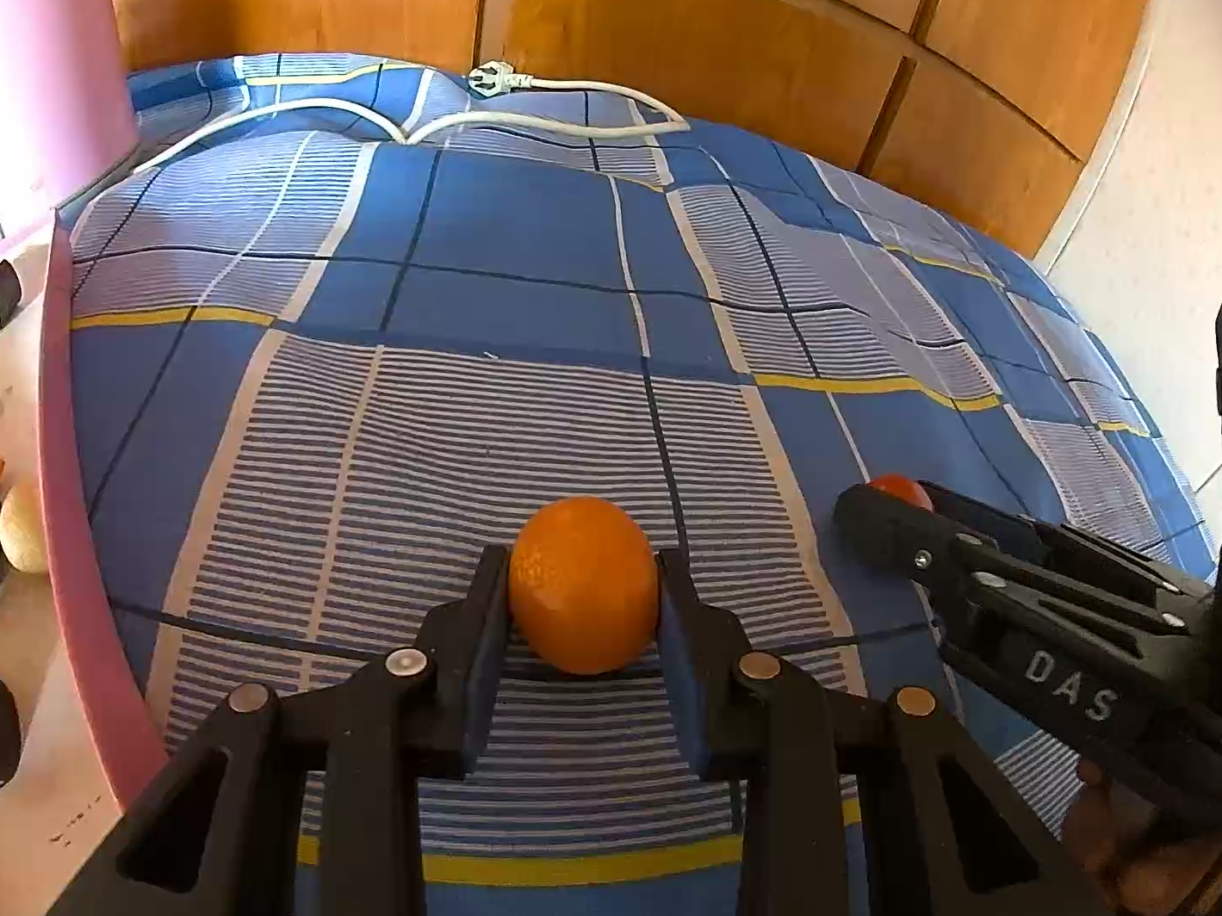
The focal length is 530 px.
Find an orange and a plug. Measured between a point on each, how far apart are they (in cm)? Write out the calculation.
Orange: at (585, 583), depth ≈ 10.0 cm
Plug: at (550, 122), depth ≈ 24.7 cm
Gap across the image ≈ 19.1 cm
Depth gap = 24.7 - 10.0 = 14.7 cm
Distance = √(gap across the image² + depth gap²) = √(19.1² + 14.7²) = 24.1 cm
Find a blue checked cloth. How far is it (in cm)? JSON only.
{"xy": [516, 307], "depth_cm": 19.6}
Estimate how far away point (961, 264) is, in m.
0.347
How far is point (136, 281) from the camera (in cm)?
16.3
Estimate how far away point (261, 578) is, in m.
0.108
